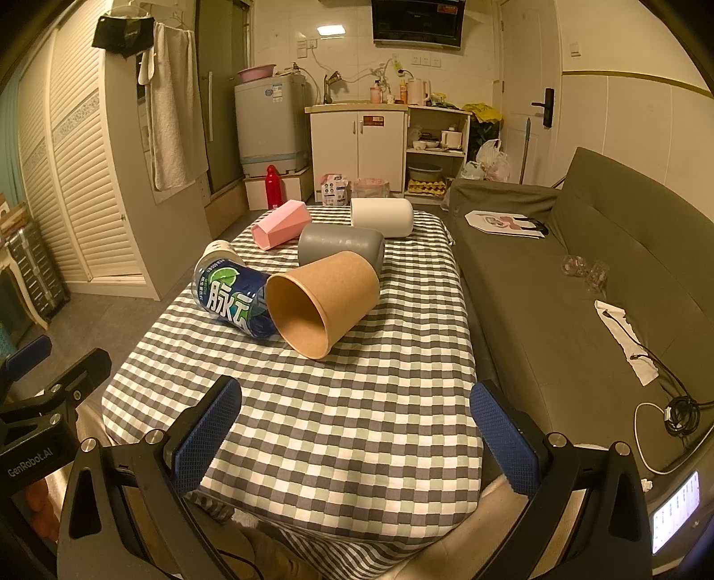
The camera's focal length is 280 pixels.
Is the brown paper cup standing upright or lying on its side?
Lying on its side

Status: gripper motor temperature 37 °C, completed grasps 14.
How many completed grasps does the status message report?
The status message reports 14 completed grasps.

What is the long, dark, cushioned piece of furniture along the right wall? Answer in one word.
Sofa

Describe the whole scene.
A table with a checked cloth stands in a small living space, with several cups and a bottle lying on it. A sofa runs along the right side, and cabinets and a counter are against the far wall. Dark gripper jaws with blue pads reach in from the bottom of the view.

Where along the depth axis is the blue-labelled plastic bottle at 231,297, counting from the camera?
The camera is 25.2 centimetres from the blue-labelled plastic bottle at 231,297.

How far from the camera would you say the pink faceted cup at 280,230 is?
42.5 centimetres or so.

